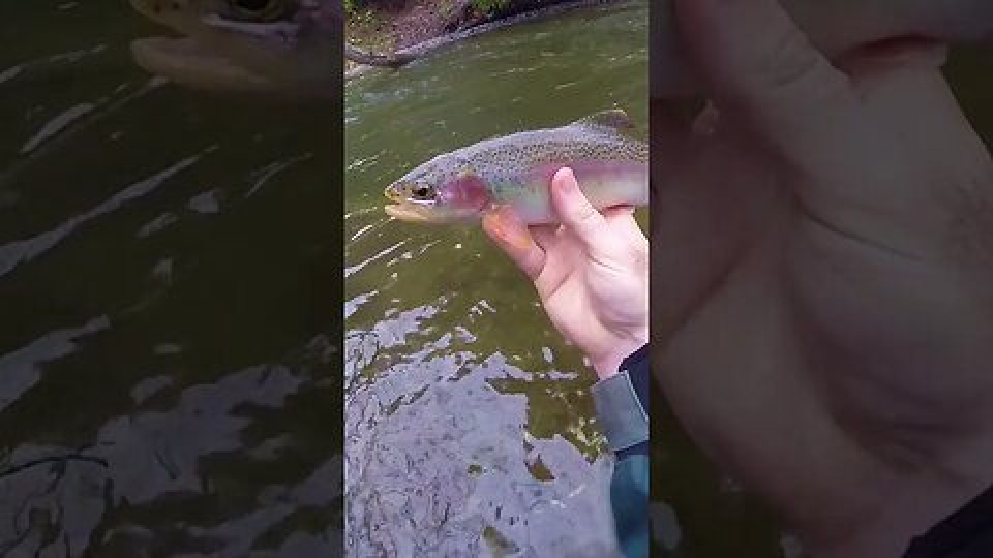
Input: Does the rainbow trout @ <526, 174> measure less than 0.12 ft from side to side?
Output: Nope.
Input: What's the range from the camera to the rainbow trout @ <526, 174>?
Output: Approximately 4.0 ft.
